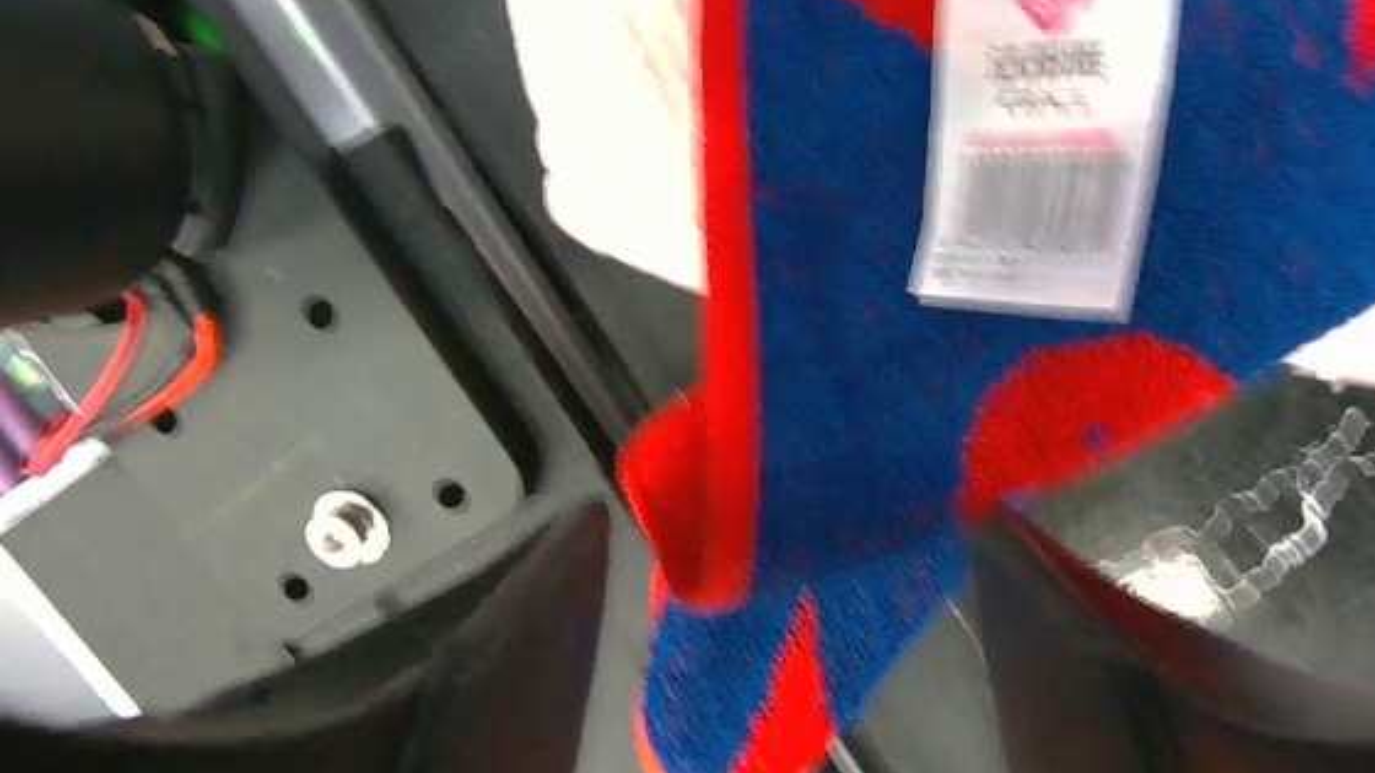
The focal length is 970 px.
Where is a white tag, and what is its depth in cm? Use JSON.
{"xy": [1057, 38], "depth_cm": 12.4}
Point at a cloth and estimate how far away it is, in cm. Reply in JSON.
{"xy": [1371, 77], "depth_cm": 11.9}
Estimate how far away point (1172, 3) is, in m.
0.119
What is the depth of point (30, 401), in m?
0.189
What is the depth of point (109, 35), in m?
0.135
